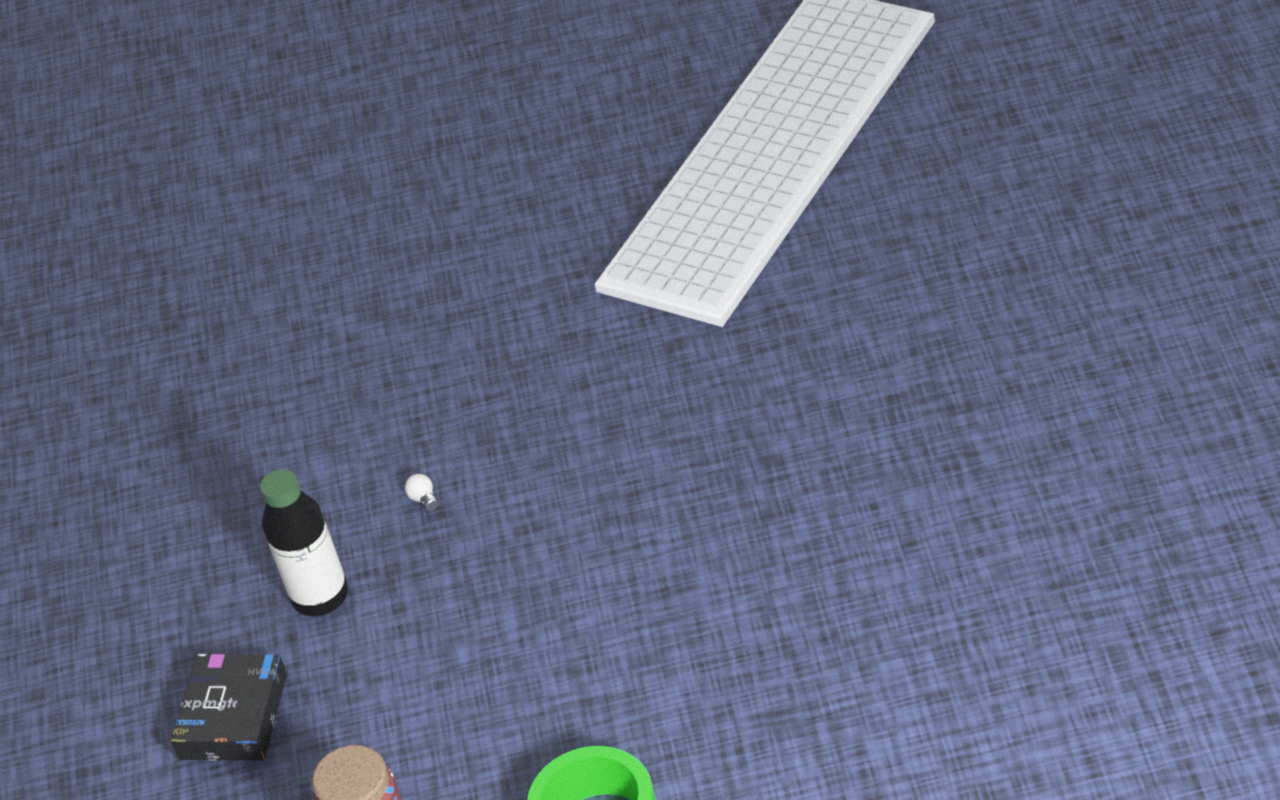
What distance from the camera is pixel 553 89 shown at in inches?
121.30

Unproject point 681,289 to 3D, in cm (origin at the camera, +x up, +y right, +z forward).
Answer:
(9.8, 3.7, 283.6)

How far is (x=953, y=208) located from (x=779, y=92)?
227 mm

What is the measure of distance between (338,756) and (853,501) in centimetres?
50.0

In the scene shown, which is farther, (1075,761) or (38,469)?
(38,469)

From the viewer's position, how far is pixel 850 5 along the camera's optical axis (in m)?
3.067

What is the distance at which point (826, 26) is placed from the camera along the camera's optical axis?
10.011 ft

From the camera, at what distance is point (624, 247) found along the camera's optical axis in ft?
9.482

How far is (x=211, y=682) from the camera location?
259.7 centimetres

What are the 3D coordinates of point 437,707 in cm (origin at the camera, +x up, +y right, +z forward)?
(-24.8, -16.3, 257.4)

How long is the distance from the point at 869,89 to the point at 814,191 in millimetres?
134

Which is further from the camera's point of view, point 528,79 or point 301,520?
point 528,79

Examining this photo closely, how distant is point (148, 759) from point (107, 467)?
1.120ft

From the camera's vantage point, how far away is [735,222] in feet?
9.461

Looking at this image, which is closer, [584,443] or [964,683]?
[964,683]

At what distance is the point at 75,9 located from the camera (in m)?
3.297

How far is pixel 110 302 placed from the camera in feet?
9.764
